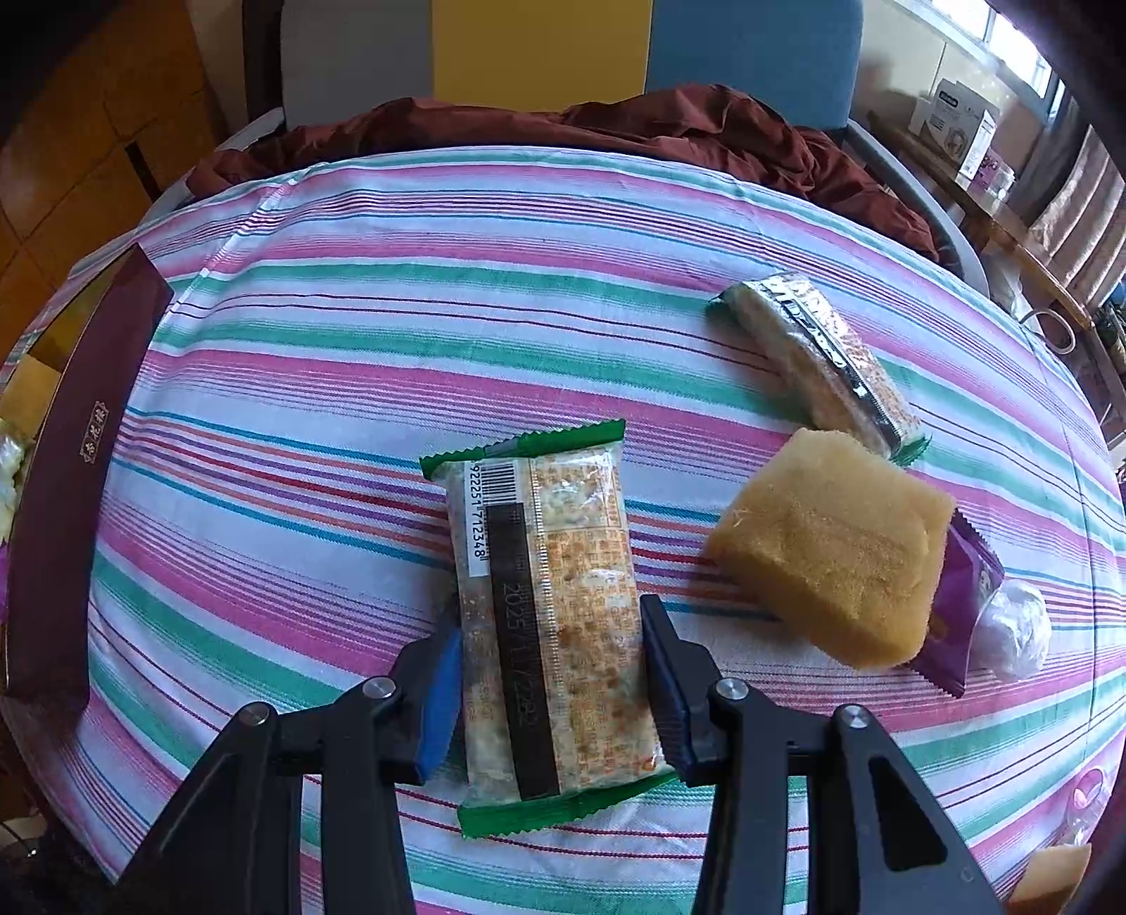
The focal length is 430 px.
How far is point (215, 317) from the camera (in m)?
0.175
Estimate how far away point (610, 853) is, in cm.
9.1
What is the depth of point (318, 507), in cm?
13.2
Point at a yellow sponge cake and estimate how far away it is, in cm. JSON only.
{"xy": [831, 550], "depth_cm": 9.7}
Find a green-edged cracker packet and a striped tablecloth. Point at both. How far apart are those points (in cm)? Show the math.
Green-edged cracker packet: at (549, 606), depth: about 10.3 cm
Striped tablecloth: at (352, 352), depth: about 15.9 cm
Offset across the image: about 11.8 cm
Depth offset = 15.9 - 10.3 = 5.6 cm
Distance = sqrt(offset across the image^2 + depth offset^2) = sqrt(11.8^2 + 5.6^2) = 13.1 cm
